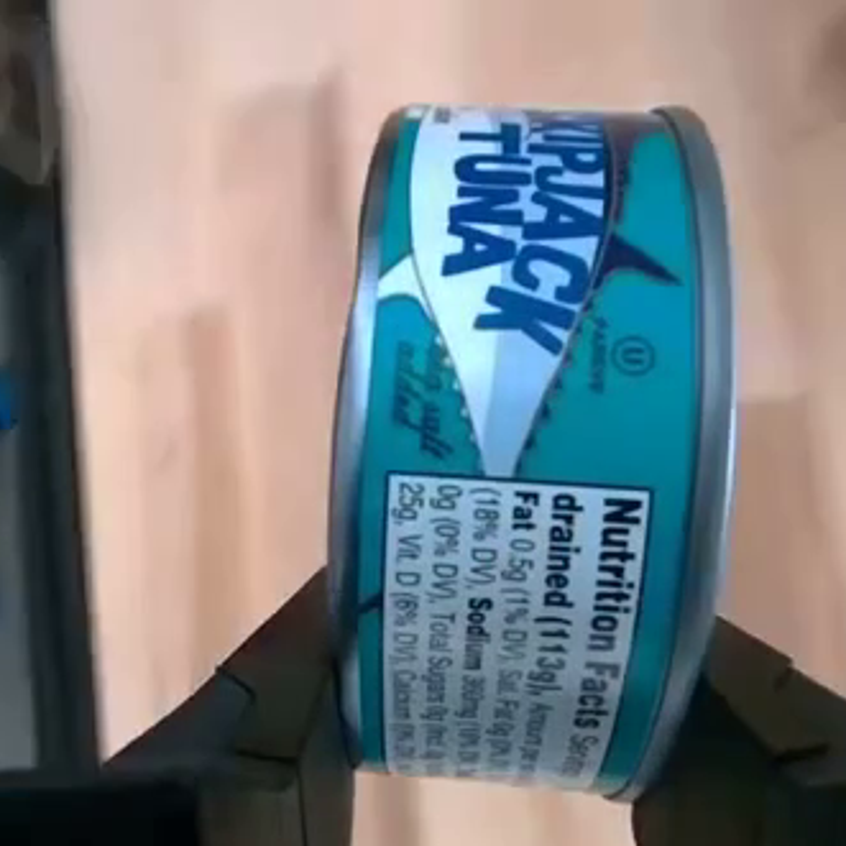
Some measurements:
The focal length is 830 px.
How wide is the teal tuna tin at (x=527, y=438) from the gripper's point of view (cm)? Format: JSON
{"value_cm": 3.4}
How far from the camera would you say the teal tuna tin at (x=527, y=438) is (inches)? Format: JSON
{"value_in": 2.8}
